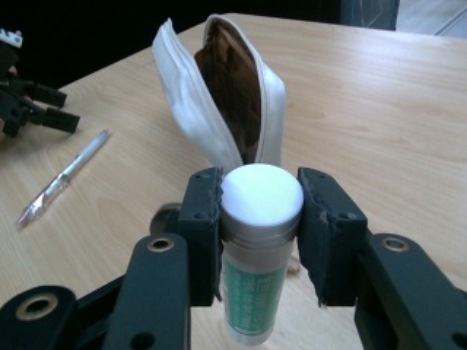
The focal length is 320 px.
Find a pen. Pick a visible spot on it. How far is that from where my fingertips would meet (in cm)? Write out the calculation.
Where the fingertips would meet: pixel (257, 193), depth: about 11.2 cm
Pen: pixel (34, 210), depth: about 29.4 cm
Forward = object depth - fingertip depth = 29.4 - 11.2 = 18.2 cm
Right of the fingertips: about -19.4 cm
Down from the fingertips: about 2.7 cm
Distance = sqrt(forward^2 + right^2 + down^2) = sqrt(18.2^2 + (-19.4)^2 + 2.7^2) = 26.7 cm
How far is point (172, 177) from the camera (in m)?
0.30
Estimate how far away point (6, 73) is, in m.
0.40
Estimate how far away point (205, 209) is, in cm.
7.8
